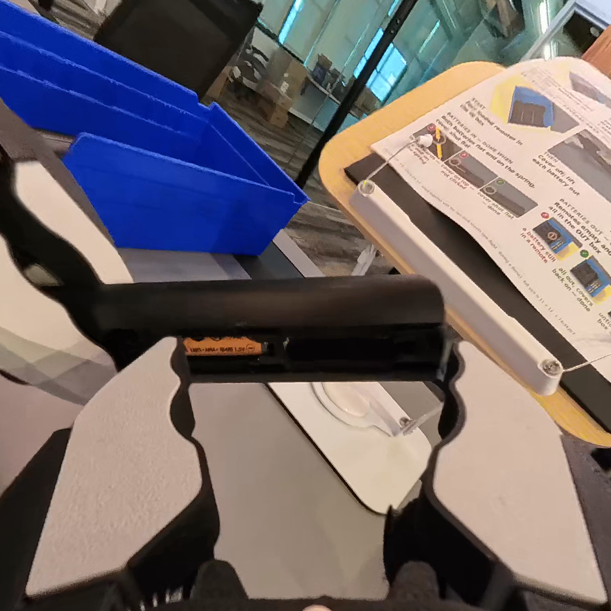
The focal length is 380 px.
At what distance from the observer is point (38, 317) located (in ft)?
0.426

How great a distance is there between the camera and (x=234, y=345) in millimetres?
143

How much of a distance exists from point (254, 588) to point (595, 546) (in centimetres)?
20.9

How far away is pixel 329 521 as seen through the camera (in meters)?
0.269

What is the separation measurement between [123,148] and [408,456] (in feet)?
1.216

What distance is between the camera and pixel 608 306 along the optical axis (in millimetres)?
286

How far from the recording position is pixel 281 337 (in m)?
0.140

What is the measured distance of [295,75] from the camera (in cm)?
553.4

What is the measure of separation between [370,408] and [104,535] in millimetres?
369

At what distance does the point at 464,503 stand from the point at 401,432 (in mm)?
352

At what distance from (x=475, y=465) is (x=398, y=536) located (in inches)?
10.51

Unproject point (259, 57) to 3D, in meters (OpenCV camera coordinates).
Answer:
(-0.569, -3.037, 5.459)

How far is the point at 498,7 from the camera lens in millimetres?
4174

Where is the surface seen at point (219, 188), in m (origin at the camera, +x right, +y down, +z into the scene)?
(-0.083, -0.107, 0.400)

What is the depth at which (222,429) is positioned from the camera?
282mm

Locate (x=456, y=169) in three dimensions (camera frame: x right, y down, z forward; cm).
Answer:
(13.0, -11.1, 35.0)

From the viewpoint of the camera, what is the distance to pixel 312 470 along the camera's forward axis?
299mm
